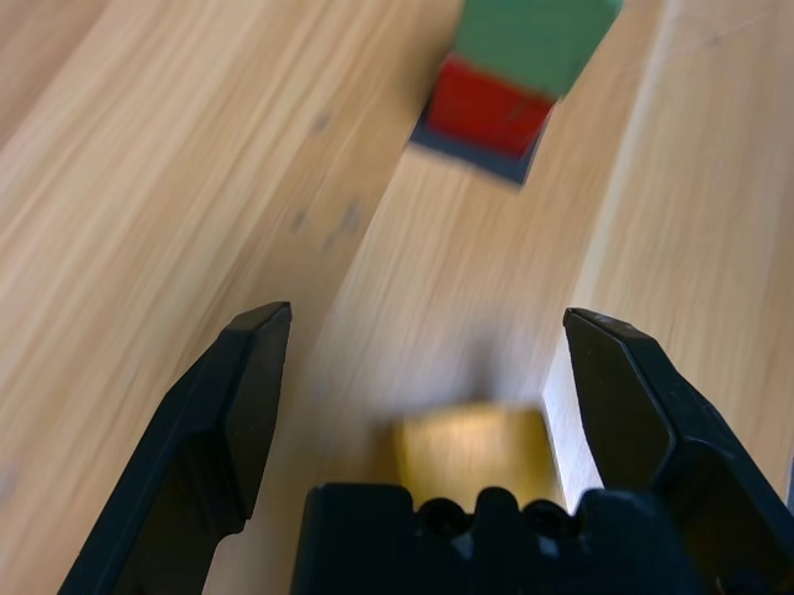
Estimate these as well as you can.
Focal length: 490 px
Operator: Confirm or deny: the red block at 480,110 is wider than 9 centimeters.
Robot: no
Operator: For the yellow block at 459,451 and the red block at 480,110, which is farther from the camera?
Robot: the red block
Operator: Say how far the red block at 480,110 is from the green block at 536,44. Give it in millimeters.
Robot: about 34 millimeters
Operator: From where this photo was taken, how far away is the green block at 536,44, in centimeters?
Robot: about 14.1 centimeters
